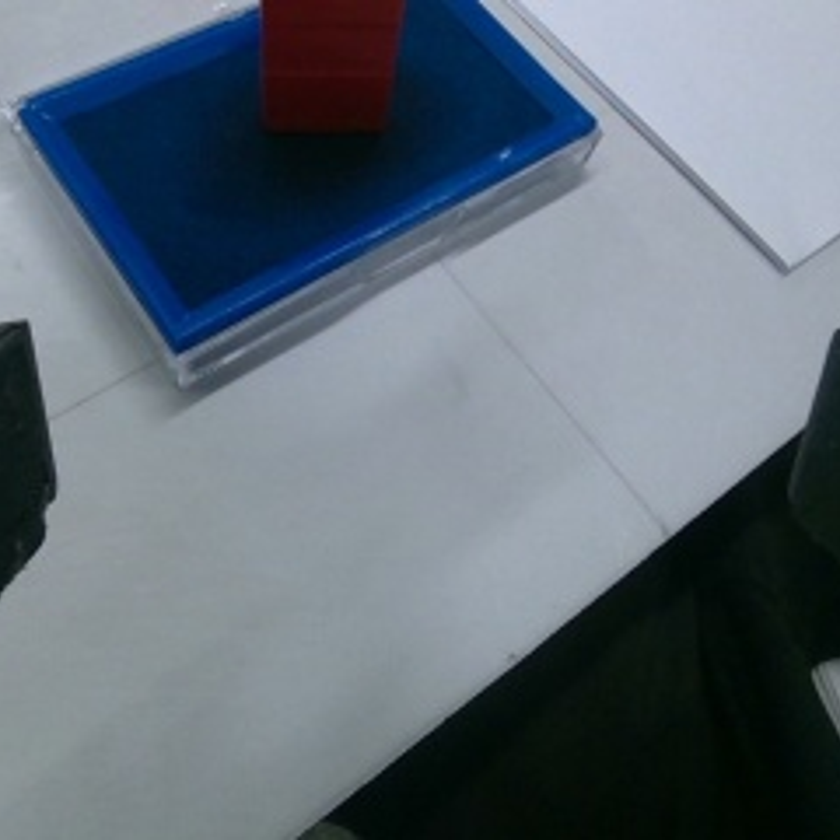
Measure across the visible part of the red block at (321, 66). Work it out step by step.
Real size ≈ 3.2 cm
Endpoints: (264, 66), (393, 66)
Size in pixels = 393 - 264 = 129 px
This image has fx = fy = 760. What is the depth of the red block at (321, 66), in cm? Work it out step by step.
Distance = focal length · real size / size in pixels = 760 · 3.2 / 129 = 18.9 cm
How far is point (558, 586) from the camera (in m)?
0.17
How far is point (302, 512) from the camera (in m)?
0.17
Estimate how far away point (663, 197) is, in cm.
22.3
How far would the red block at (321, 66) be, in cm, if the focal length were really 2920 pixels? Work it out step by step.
Distance = focal length · real size / size in pixels = 2920 · 3.2 / 129 = 72.4 cm
